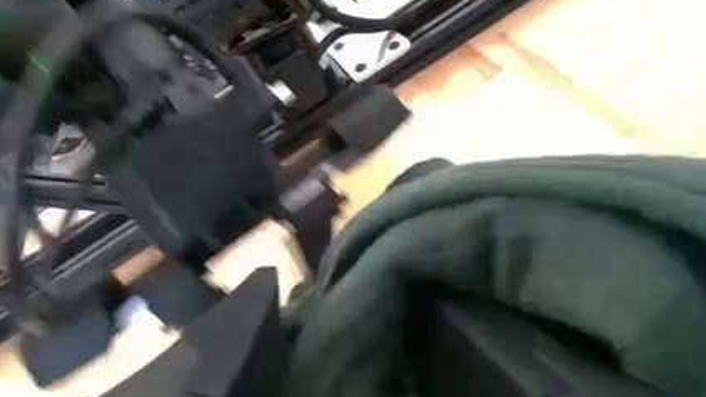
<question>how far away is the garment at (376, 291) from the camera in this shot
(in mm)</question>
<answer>89 millimeters</answer>
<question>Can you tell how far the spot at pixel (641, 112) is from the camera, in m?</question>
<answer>0.291 meters</answer>
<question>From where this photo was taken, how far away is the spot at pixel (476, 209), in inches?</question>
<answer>3.3 inches</answer>
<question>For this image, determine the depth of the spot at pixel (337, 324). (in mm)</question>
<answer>91 millimeters</answer>
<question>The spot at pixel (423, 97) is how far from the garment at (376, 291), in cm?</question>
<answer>31.0 centimeters</answer>
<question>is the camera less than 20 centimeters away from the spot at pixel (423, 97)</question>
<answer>no</answer>
